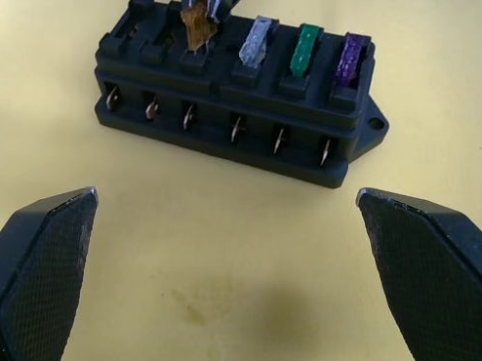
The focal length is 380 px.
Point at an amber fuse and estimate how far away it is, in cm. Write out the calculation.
Location: (197, 25)
Opposite edges: (191, 6), (204, 43)
Size in pixels = sqrt((204 - 191)**2 + (43 - 6)**2) = 39 px
True size ~ 1.2 cm
Distance from the camera = focal length * true size / size in pixels = 380 * 1.2 / 39 = 11.7 cm
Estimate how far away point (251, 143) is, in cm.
13.3
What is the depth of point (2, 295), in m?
0.057
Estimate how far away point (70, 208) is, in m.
0.083
